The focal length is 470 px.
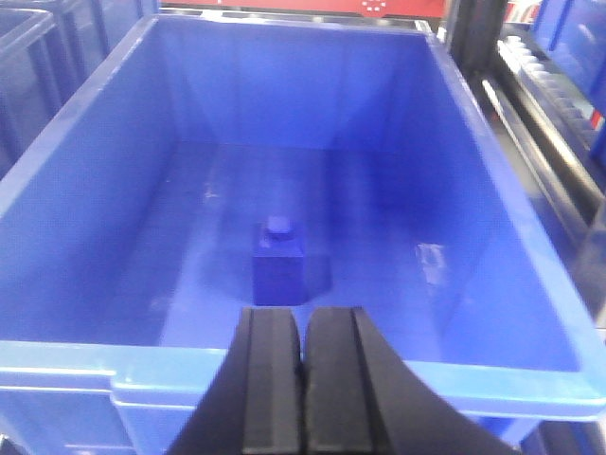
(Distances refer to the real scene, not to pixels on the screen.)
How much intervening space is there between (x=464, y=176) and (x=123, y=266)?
0.336 m

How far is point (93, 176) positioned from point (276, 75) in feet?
0.926

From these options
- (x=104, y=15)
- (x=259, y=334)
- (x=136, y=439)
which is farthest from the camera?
(x=104, y=15)

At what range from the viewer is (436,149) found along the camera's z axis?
0.485 meters

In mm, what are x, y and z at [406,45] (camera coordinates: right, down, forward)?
(126, -205, 578)

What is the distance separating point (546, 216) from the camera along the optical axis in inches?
23.31

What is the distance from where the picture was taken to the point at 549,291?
0.264 metres

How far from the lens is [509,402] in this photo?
0.711 ft

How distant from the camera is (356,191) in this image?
0.590 metres

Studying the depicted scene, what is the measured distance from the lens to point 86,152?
393 millimetres

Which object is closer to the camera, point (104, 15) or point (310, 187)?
point (310, 187)

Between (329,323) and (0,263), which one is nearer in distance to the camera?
(329,323)

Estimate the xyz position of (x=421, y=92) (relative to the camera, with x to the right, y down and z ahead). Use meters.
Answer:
(0.140, -0.144, 0.559)

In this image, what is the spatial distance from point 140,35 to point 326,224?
295 millimetres

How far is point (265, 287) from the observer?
43.7 centimetres

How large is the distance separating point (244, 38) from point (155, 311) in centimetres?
33.9

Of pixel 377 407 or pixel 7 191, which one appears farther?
pixel 7 191

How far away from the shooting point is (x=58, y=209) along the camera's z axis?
0.353 metres

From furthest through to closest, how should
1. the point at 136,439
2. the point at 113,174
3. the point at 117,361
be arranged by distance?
the point at 113,174
the point at 136,439
the point at 117,361

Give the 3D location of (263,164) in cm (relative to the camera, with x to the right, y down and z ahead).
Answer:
(-5.3, -6.5, 62.5)

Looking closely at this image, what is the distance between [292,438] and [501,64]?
973 millimetres

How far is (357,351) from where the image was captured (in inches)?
3.66

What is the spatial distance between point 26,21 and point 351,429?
0.655 metres
